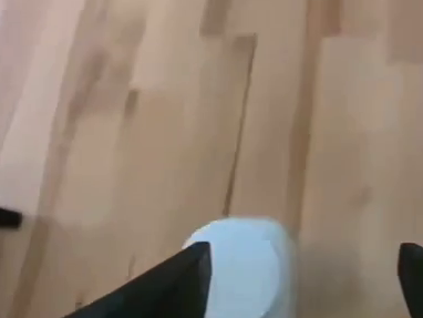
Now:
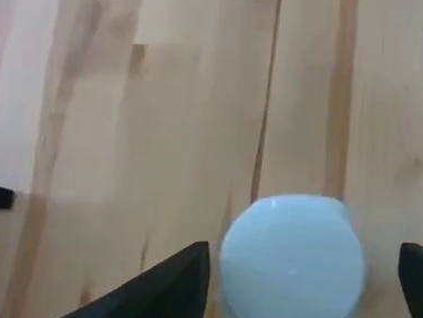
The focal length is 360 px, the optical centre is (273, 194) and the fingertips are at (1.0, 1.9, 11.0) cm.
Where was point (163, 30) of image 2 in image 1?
[154, 78]
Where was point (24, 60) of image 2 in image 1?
[37, 100]
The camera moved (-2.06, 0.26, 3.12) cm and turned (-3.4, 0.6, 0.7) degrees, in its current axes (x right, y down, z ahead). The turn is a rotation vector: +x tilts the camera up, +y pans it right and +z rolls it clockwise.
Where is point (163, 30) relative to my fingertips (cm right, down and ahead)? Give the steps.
Match in image 1: (154, 78)
Lens distortion: small
With the camera's turn undone = (154, 78) rotated by (3.4, -0.6, -0.7) degrees = (146, 55)
Parallax in y = 55 - 30 = 25 px
Pixels from centre = 55 - 194 = -139 px
Depth = (focal length * move down - pixels from centre * move ahead) / parallax = (360 * 0.26 - (-139) * 3.12) / 25 = (93.6 - (-433.68)) / 25 = 527.28 / 25 = 21.1 cm
Right of the camera = (x - centre x) * depth / focal length = (163 - 273) * 21.1 / 360 = -6.4 cm
Down from the camera = (y - centre y) * depth / focal length = (30 - 194) * 21.1 / 360 = -9.6 cm
Offset = (right, down, depth) - fingertips = (-6.4, -9.6, 21.1) - (1.0, 1.9, 11.0) = (-7.4, -11.5, 10.1) cm
Between the fingers? no
